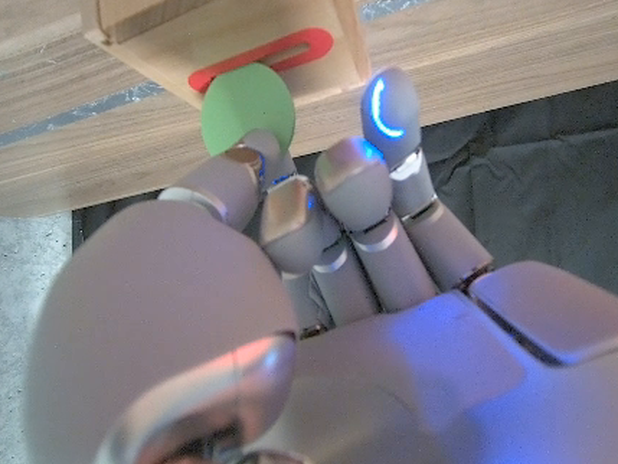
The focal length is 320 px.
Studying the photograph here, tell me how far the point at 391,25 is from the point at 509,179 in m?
0.321

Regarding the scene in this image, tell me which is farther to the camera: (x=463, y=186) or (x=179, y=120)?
(x=463, y=186)

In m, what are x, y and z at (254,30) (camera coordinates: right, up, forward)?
(-0.020, 0.069, 0.123)

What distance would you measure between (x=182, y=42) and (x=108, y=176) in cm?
45.2

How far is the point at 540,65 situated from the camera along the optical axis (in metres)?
0.366

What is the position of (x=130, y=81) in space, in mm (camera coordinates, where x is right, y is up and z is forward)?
(-154, 119, 286)

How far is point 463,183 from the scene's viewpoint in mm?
486

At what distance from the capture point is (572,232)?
1.499ft

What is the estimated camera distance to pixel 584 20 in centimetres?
29.8

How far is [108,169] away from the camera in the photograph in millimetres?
469

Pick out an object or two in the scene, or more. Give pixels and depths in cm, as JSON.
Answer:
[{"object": "green coin", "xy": [247, 114], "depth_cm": 13.0}, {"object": "wooden coin box", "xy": [225, 25], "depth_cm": 11.9}]

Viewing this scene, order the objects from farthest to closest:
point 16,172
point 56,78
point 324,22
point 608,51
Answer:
1. point 16,172
2. point 608,51
3. point 56,78
4. point 324,22

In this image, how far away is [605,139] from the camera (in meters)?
0.446

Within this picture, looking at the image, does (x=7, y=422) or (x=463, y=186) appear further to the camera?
(x=7, y=422)

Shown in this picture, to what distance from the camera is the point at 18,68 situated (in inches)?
9.96

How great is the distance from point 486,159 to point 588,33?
182 millimetres

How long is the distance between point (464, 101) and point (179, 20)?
413 millimetres

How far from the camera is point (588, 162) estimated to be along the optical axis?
45.2 centimetres
